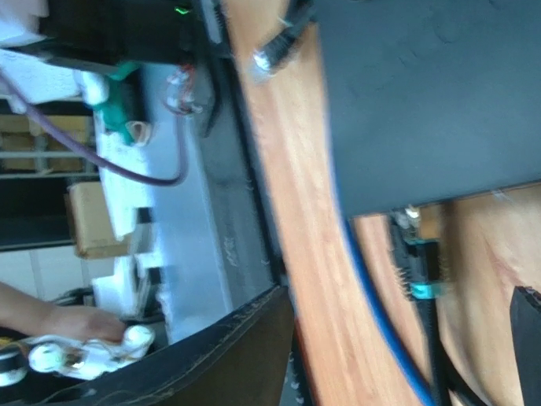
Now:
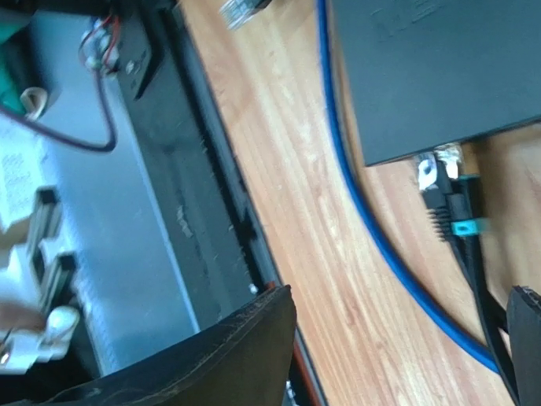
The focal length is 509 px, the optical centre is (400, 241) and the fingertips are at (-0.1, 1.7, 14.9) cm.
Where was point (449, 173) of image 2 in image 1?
[405, 237]
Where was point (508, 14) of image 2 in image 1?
[444, 88]
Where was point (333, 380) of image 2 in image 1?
out of view
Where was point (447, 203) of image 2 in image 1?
[409, 264]
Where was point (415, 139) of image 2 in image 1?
[377, 199]
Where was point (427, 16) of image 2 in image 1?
[386, 84]
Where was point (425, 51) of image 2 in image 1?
[383, 117]
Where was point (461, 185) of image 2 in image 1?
[417, 249]
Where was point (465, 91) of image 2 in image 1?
[411, 160]
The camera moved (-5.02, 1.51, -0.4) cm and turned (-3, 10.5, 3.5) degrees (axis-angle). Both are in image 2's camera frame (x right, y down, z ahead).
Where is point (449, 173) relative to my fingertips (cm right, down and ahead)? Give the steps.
In image 1: (405, 237)
Lens distortion: small
Without the rotation = (405, 237) rotated by (3, -10.5, -3.5) degrees = (310, 213)
Disparity in x = 310 - 449 = -139 px
Pixels from centre = 310 - 400 = -90 px
Depth = (focal length * move right - pixels from centre * move ahead) / disparity = (509 * (-5.02) - (-90) * (-0.4)) / (-139) = (-2555.18 - 36) / (-139) = -2591.18 / (-139) = 18.6 cm
Right of the camera = (x - centre x) * depth / focal length = (449 - 400) * 18.6 / 509 = 1.8 cm
Down from the camera = (y - centre y) * depth / focal length = (173 - 241) * 18.6 / 509 = -2.5 cm
From the fingertips = (right, down, depth) - fingertips = (1.8, -2.5, 18.6) - (-0.1, 1.7, 14.9) = (1.9, -4.2, 3.7) cm
Is that point where the fingertips would close? no
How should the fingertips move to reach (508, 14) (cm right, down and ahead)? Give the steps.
In image 1: (444, 88)
Lens distortion: small
Without the rotation = (444, 88) rotated by (3, -10.5, -3.5) degrees = (340, 58)
Disparity in x = 340 - 508 = -168 px
Pixels from centre = 340 - 400 = -60 px
Depth = (focal length * move right - pixels from centre * move ahead) / disparity = (509 * (-5.02) - (-60) * (-0.4)) / (-168) = (-2555.18 - 24) / (-168) = -2579.18 / (-168) = 15.4 cm
Right of the camera = (x - centre x) * depth / focal length = (508 - 400) * 15.4 / 509 = 3.3 cm
Down from the camera = (y - centre y) * depth / focal length = (14 - 241) * 15.4 / 509 = -6.9 cm
From the fingertips = (right, down, depth) - fingertips = (3.3, -6.9, 15.4) - (-0.1, 1.7, 14.9) = (3.4, -8.6, 0.5) cm
Is that point where the fingertips would close? no
